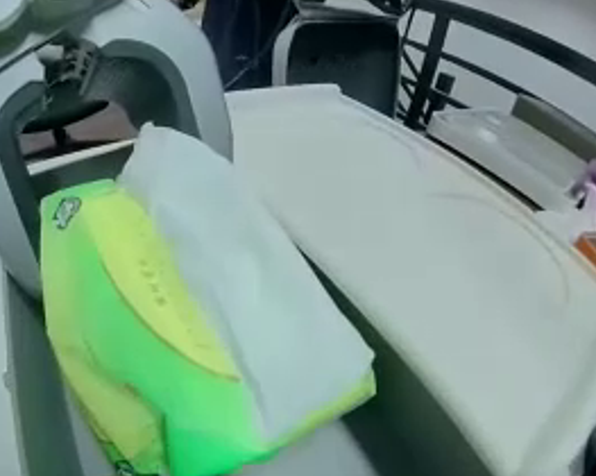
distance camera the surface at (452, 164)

The camera is separated from the surface at (452, 164) by 8.9 in.

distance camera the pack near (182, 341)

The camera is separated from the pack near (182, 341) by 3.5 in.

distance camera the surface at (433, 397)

The camera is separated from the surface at (433, 397) by 4.1 in.

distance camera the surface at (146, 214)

The camera is separated from the surface at (146, 214) by 4.4 in.

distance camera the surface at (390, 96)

The camera is separated from the surface at (390, 96) by 31.3 in.

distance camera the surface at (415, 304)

The camera is separated from the surface at (415, 304) by 5.0 in.

